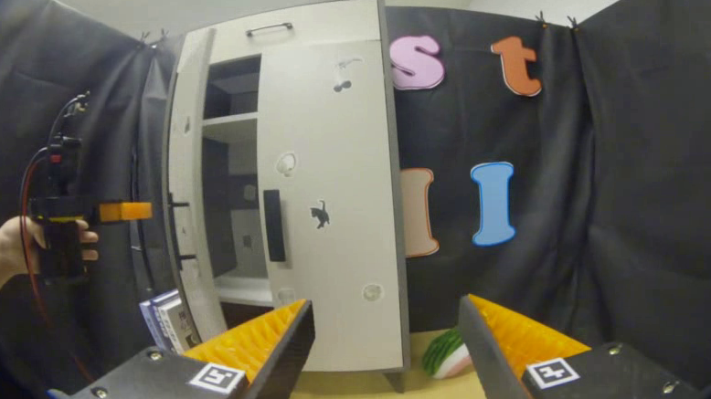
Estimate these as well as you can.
(1) I'm trying to figure out if the spot at x=569, y=277 or the spot at x=384, y=121 is closer to the camera. Which?
Solution: spot at x=384, y=121
(2) Could you estimate how far the spot at x=456, y=202 is from the camera? Give it in meters.
Solution: 0.887
(3) How far is the spot at x=234, y=233 from me, looking through this camera? Give it in meters.
Solution: 0.872
(4) Which object has the greater depth, the spot at x=523, y=147 or the spot at x=244, y=302?
Solution: spot at x=523, y=147
(5) Estimate the distance between the camera and the spot at x=390, y=304. Give it in meters.
Solution: 0.532
